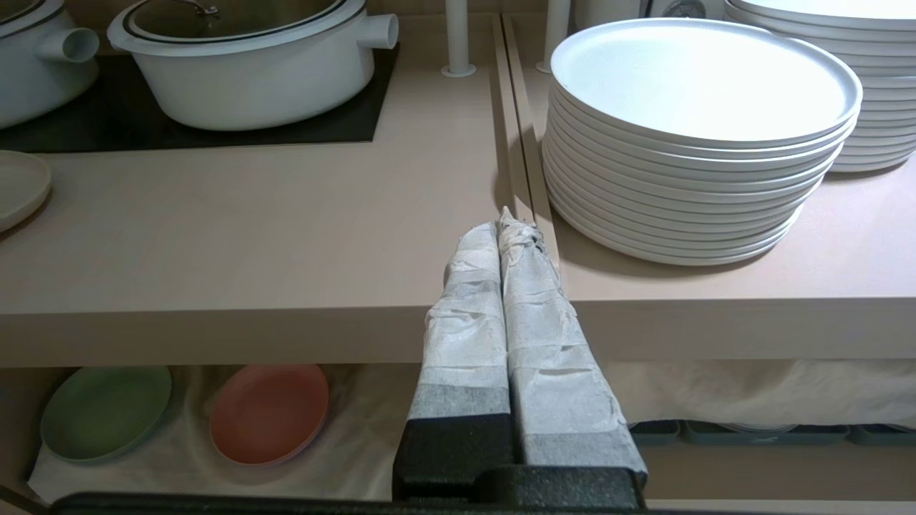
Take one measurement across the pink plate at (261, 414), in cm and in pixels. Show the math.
Physical span ~ 19.6 cm
Edges: (210, 415), (328, 414)
Apparent span = sqrt((328 - 210)**2 + (415 - 414)**2) = 118 px
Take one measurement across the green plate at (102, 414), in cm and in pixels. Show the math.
Physical span ~ 20.0 cm
Edges: (42, 415), (168, 413)
Apparent span = sqrt((168 - 42)**2 + (415 - 413)**2) = 126 px
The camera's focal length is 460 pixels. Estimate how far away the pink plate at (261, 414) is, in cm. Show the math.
Distance from the camera = focal length * physical span / apparent span = 460 * 19.6 / 118 = 76.4 cm
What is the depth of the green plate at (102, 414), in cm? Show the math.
Distance from the camera = focal length * physical span / apparent span = 460 * 20.0 / 126 = 73.0 cm
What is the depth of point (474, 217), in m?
0.453
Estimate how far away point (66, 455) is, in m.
0.720
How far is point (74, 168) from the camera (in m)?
0.554
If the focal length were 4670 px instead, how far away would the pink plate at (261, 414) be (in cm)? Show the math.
Distance from the camera = focal length * physical span / apparent span = 4670 * 19.6 / 118 = 775.7 cm
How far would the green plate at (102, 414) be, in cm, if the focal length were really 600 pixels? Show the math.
Distance from the camera = focal length * physical span / apparent span = 600 * 20.0 / 126 = 95.2 cm
